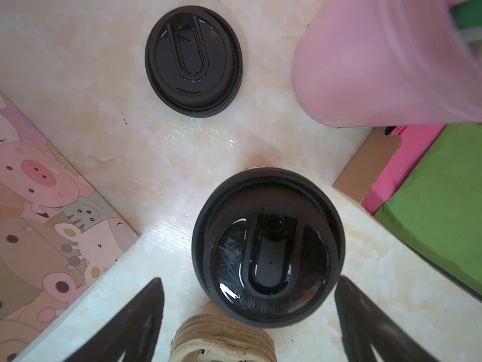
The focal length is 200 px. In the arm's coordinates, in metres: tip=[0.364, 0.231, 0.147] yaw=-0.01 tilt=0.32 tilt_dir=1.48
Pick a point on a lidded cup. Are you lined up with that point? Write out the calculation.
Lidded cup: at (267, 247)
Going straight down, the gripper lands at: (248, 277)
Offset right in the picture: about 0.011 m
Offset up in the picture: about 0.015 m
Picture right, in the arm's axes = (cos(yaw), sin(yaw)) = (cos(-0.01), sin(-0.01)) = (1.000, -0.010)
Picture up, in the arm's axes = (-sin(yaw), cos(yaw)) = (0.010, 1.000)
Move = offset right * picture right + offset up * picture up = 0.011 * (1.000, -0.010) + 0.015 * (0.010, 1.000) = (0.011, 0.015) m
New position = tip + move = (0.364, 0.231) + (0.011, 0.015) = (0.375, 0.246) m
Distance to move = sqrt(0.011^2 + 0.015^2) = 0.019 m
Lined up (within 0.02 m)? 0.019 < 0.02, so yes
